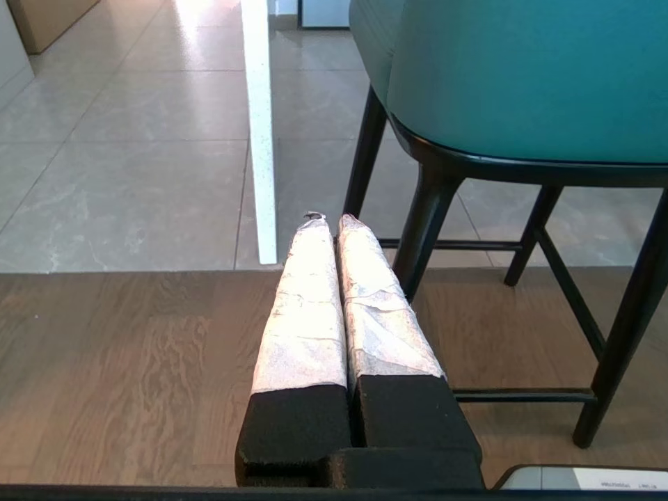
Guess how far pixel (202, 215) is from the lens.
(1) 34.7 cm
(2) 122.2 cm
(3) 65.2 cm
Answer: 2
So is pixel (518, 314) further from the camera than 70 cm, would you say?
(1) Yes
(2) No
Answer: 1
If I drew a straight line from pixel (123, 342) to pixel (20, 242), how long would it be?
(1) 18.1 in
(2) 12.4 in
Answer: 1
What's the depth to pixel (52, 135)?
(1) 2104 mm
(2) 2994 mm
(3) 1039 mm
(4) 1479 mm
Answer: 4
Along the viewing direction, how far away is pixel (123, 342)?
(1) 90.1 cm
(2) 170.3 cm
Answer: 1
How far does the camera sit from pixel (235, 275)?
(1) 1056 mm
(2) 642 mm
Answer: 1
